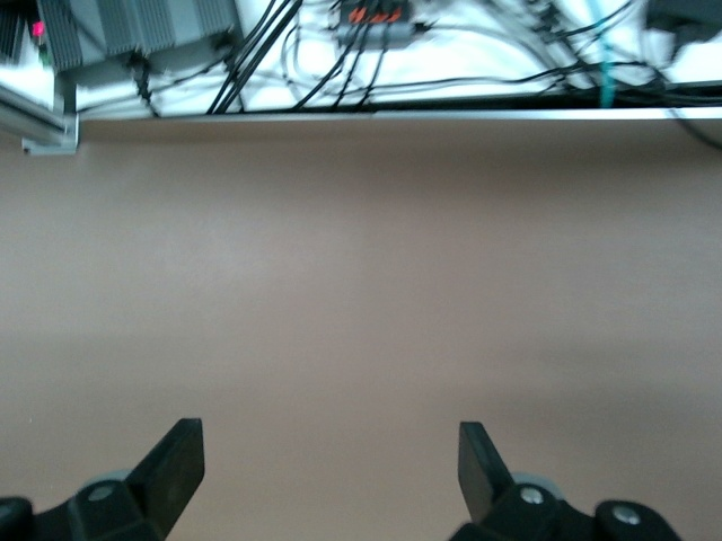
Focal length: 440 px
Q: Estimate, in the real 3D scene, the distance from point (653, 141) to point (231, 153). Measure in centimetres. Number only.
A: 52.9
Q: From where this photo was taken, how far away is point (271, 198)? Measure in centimetres. Number only.
A: 56.6
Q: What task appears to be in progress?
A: No clear task; the gripper is empty.
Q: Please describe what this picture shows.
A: Two black gripper fingers are seen over a plain, brownish surface, with a metal frame, numerous cables and electronic devices along the far edge.
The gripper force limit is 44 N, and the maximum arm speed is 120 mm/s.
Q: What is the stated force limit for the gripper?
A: The gripper force limit is 44 N.
Q: Is point (299, 239) less than 40 cm out from the lens? (yes/no)
A: no
Q: Distance, the metal rail seen at (372, 112) to point (345, 174)? Measure in centimetres. Number only.
A: 8.8
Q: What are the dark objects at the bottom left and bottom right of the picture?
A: They are the black fingers of a gripper.
